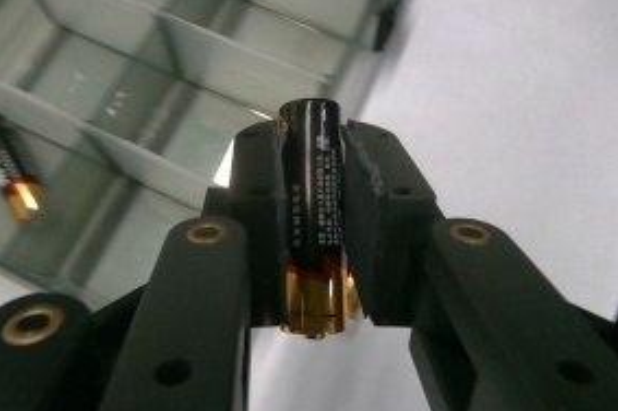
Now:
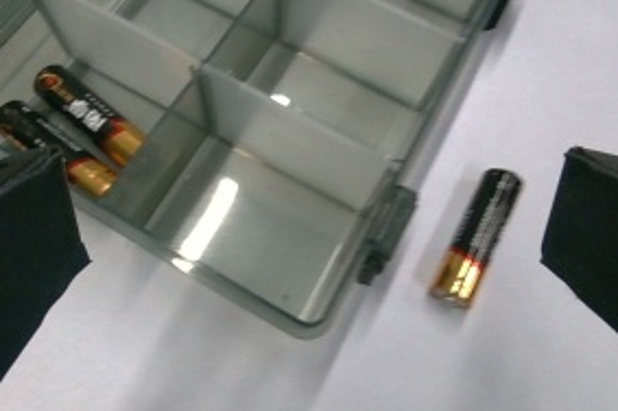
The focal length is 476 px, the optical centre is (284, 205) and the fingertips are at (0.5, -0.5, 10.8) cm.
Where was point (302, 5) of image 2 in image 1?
[191, 52]
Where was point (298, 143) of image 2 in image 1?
[187, 186]
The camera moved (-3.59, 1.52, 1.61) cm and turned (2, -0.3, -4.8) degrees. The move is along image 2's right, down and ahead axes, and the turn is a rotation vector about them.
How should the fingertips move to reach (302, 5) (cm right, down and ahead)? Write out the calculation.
In image 1: (191, 52)
Lens distortion: small
With the camera's turn undone = (191, 52) rotated by (-2, 0.3, 4.8) degrees = (207, 63)
Shift in x = 207 - 302 = -95 px
Pixels from centre = 207 - 284 = -77 px
Depth = (focal length * move right - pixels from centre * move ahead) / shift = (476 * (-3.59) - (-77) * 1.61) / (-95) = (-1708.84 - (-123.97)) / (-95) = -1584.87 / (-95) = 16.7 cm
Right of the camera = (x - centre x) * depth / focal length = (302 - 284) * 16.7 / 476 = 0.6 cm
Down from the camera = (y - centre y) * depth / focal length = (5 - 205) * 16.7 / 476 = -7.0 cm
Offset = (right, down, depth) - fingertips = (0.6, -7.0, 16.7) - (0.5, -0.5, 10.8) = (0.1, -6.5, 5.9) cm
Would the fingertips close on that exact spot? no
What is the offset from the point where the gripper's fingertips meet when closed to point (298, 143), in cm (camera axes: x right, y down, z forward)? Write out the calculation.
In image 1: (187, 186)
Lens distortion: small
With the camera's turn undone = (187, 186) rotated by (-2, 0.3, 4.8) degrees = (191, 195)
Shift in x = 191 - 298 = -107 px
Pixels from centre = 191 - 284 = -93 px
Depth = (focal length * move right - pixels from centre * move ahead) / shift = (476 * (-3.59) - (-93) * 1.61) / (-107) = (-1708.84 - (-149.73)) / (-107) = -1559.11 / (-107) = 14.6 cm
Right of the camera = (x - centre x) * depth / focal length = (298 - 284) * 14.6 / 476 = 0.4 cm
Down from the camera = (y - centre y) * depth / focal length = (143 - 205) * 14.6 / 476 = -1.9 cm
Offset = (right, down, depth) - fingertips = (0.4, -1.9, 14.6) - (0.5, -0.5, 10.8) = (-0.1, -1.4, 3.8) cm
Would the fingertips close on that exact spot? no
